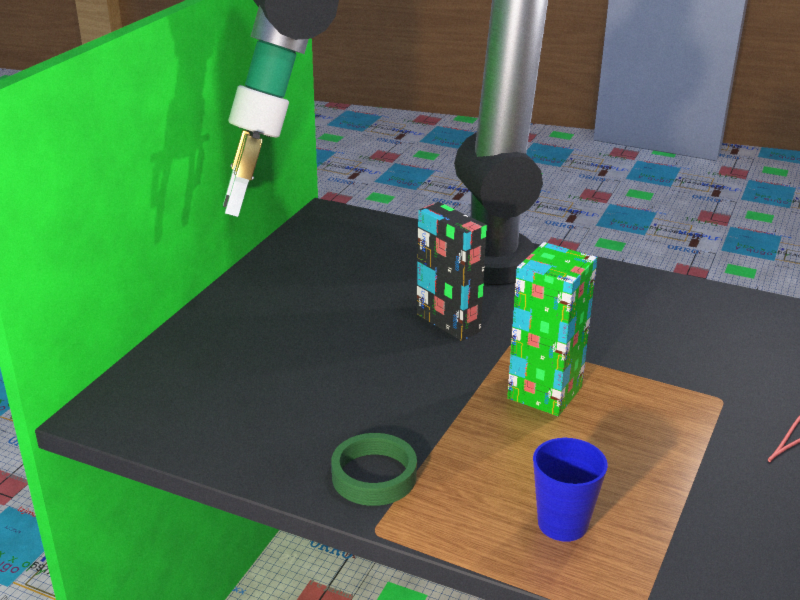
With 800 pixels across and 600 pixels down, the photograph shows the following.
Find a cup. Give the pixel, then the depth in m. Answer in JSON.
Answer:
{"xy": [566, 500], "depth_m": 1.028}

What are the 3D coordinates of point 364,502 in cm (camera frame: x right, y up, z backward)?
(-3.8, -21.7, -111.1)

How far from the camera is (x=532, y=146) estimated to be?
3488 millimetres

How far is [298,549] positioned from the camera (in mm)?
1888

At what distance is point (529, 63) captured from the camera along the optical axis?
1.372 m

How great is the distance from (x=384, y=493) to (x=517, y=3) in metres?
0.649

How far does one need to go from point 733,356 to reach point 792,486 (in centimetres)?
25.3

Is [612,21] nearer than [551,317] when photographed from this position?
No

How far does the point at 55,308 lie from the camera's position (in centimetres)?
120.7

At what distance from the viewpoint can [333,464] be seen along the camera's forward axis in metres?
1.133

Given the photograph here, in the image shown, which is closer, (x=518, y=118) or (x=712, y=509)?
(x=712, y=509)

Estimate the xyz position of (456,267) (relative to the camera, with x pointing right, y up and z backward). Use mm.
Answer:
(73, 42, -1339)

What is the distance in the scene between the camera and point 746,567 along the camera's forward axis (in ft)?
3.409

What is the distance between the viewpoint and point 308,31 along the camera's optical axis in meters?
1.309

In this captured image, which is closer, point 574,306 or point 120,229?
point 574,306

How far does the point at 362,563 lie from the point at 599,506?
836 mm

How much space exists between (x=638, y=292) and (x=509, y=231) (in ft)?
0.677

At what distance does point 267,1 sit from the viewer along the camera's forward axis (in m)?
1.274
